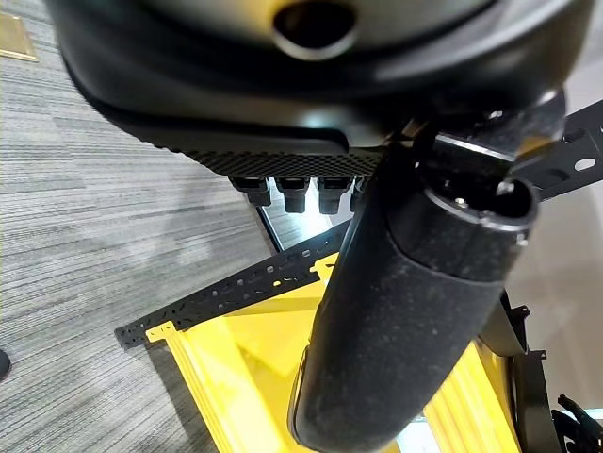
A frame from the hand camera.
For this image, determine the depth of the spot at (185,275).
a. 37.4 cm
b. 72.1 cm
b
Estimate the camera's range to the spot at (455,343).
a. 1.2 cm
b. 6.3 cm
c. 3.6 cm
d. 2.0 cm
b
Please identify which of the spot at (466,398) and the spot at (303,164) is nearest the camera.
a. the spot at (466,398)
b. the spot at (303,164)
b
